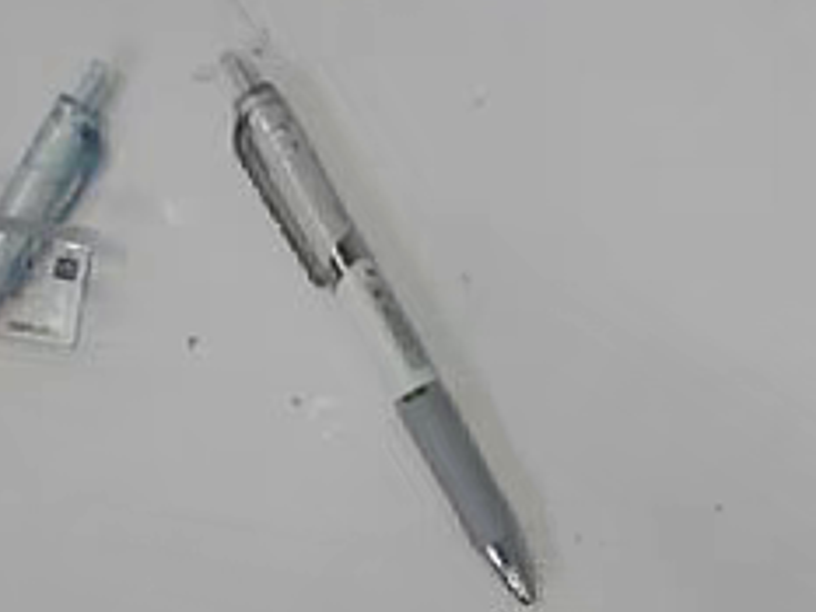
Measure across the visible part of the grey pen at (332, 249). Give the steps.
Physical size ≈ 15.2 cm
Opposite edges: (223, 59), (534, 603)
Apparent size = √((534 − 223)² + (603 − 59)²) = 627 px
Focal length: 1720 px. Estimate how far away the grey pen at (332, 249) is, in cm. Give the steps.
Depth = focal length × physical size / apparent size = 1720 × 15.2 / 627 = 41.7 cm
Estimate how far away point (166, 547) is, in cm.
40.9
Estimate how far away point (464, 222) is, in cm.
41.1
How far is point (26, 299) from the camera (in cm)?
41.6
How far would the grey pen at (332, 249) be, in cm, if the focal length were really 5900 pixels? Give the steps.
Depth = focal length × physical size / apparent size = 5900 × 15.2 / 627 = 143.0 cm
